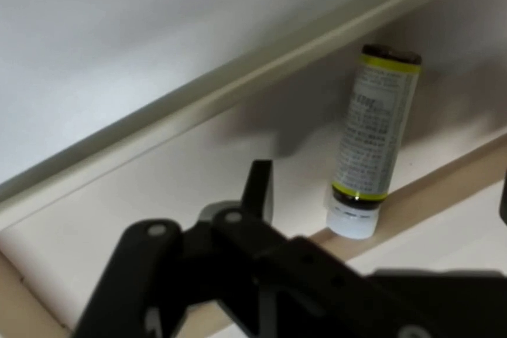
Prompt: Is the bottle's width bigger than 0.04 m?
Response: no

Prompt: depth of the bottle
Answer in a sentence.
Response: Relative to the camera, the bottle sits at a depth of 0.164 m.

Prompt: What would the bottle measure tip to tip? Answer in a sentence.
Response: The longest measurement of the bottle is around 0.081 m.

